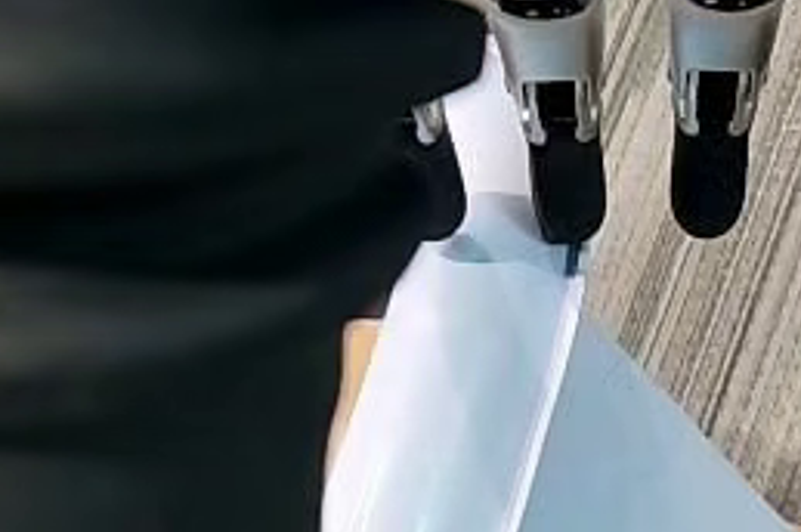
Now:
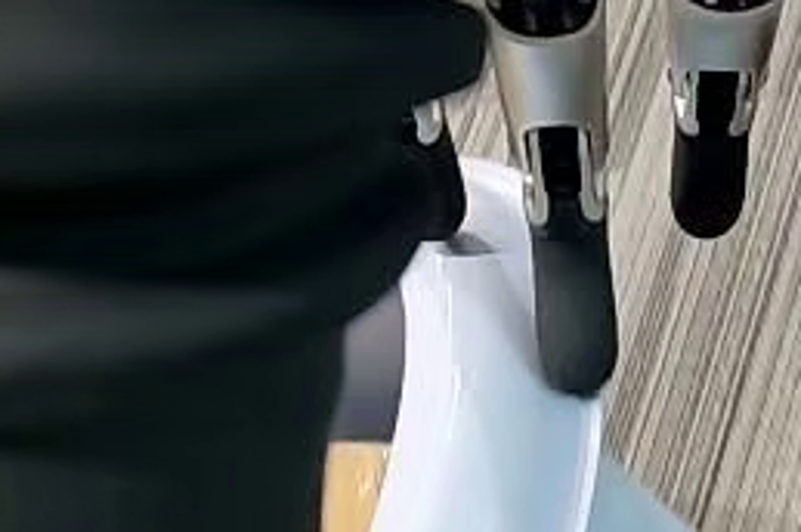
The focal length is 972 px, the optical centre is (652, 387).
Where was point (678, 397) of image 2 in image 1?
[690, 319]
